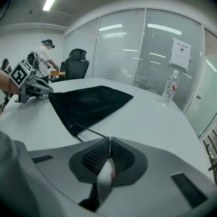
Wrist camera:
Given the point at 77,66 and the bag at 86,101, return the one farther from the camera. My answer is the point at 77,66.
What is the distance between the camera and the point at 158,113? About 23.6 cm.
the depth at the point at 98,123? The depth is 15.7 cm.
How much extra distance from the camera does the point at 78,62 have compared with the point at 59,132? 65.1 cm, approximately.
